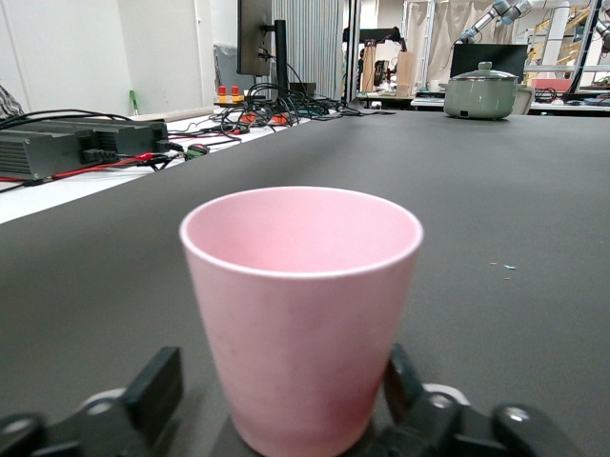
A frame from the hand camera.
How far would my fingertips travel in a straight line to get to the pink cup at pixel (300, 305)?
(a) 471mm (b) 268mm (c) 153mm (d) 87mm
d
